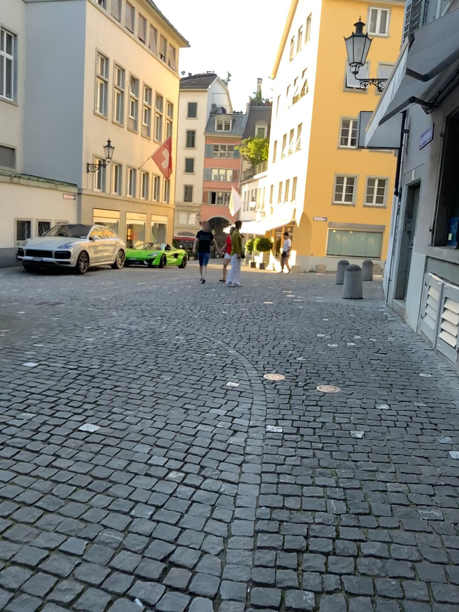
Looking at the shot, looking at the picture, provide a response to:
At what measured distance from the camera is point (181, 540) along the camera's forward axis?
208 centimetres

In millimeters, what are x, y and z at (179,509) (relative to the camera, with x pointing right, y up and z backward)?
(-222, -947, -2301)

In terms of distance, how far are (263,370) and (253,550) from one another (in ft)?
8.52

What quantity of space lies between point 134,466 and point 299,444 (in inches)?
39.4

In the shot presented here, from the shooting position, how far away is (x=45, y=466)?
2572 mm

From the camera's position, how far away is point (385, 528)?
220cm

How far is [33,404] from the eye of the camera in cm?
338

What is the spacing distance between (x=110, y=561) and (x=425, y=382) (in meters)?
3.19

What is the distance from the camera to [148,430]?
3129mm

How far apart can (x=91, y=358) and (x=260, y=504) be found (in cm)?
266

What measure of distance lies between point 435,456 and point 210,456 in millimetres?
1271

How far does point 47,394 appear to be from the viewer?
11.8 ft

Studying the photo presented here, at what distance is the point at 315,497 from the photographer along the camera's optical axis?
2461mm

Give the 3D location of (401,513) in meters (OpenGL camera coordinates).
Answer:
(0.78, -0.97, -2.31)

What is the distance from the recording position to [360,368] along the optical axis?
15.5 feet

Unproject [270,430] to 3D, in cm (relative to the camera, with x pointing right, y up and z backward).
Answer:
(27, -84, -327)

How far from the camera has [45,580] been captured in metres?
1.79
